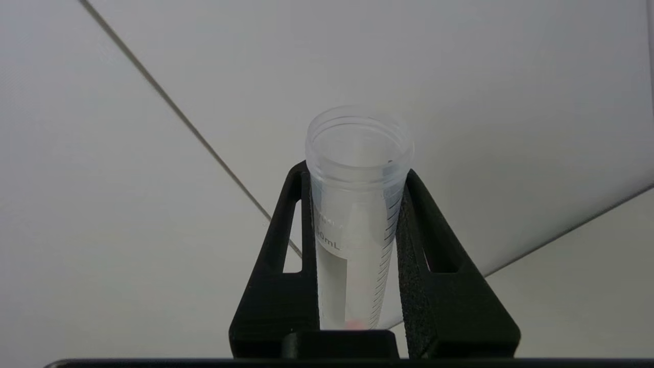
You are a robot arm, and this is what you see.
Please report how much more distance separates the camera from point (539, 215) than from point (18, 156). Round it. Spell it out.

fourteen centimetres

Of the two, point (578, 243) and point (46, 162), which one is farther back?

point (578, 243)

Point (629, 325) further away than point (69, 344)?

no

What's the z-distance of point (578, 117) from the camera? Round it. Spell it out.

thirty-five centimetres

how far away is point (539, 215) from point (69, 344)
Round it. Spell it out.

fifty-eight centimetres

